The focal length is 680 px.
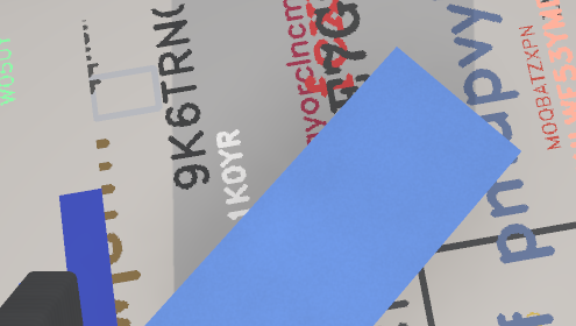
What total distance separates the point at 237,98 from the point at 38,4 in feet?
0.243

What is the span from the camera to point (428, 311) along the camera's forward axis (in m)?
0.209

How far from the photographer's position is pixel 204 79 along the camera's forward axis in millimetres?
223

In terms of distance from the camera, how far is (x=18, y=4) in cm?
23.0

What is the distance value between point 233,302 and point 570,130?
0.123m

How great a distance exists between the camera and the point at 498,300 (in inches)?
8.20

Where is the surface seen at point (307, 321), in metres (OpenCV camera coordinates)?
(0.005, 0.037, 0.161)

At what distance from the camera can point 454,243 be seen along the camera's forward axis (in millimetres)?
211

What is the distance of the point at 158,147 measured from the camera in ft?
0.724

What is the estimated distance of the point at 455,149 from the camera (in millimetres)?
165

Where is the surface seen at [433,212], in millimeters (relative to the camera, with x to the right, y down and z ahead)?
(35, 12, 163)

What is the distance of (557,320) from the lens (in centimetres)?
20.6
